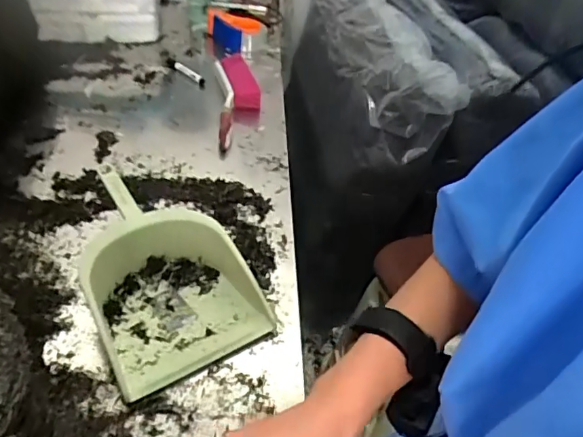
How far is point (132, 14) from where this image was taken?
1.31m

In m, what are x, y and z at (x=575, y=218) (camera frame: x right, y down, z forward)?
(0.126, 0.000, 0.231)

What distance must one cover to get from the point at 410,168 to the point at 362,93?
0.651 ft

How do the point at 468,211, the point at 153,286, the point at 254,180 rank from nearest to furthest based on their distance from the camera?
the point at 468,211 → the point at 153,286 → the point at 254,180

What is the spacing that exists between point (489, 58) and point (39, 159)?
94.4 centimetres

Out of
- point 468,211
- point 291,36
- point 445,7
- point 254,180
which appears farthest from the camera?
point 291,36

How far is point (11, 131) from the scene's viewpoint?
3.184 feet

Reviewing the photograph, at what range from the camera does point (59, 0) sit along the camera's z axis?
3.822 feet

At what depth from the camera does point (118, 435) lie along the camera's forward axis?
0.62m

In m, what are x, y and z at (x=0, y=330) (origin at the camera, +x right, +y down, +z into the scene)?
(-0.214, 0.083, 0.382)

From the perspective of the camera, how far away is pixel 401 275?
3.763ft

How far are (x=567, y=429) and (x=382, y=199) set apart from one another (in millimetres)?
998

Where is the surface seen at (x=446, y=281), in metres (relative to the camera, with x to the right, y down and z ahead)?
(0.117, 0.048, 0.391)

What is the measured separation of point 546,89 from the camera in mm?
1108

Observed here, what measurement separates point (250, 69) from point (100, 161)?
44.4 cm

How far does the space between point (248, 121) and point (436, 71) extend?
407 mm

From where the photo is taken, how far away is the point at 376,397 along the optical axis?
0.36m

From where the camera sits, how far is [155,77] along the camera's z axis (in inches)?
48.77

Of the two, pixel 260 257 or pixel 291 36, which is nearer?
pixel 260 257

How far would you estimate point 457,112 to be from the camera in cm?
110.8

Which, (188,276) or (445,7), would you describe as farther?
(445,7)

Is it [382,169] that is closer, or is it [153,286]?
[153,286]

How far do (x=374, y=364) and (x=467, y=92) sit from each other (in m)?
0.87
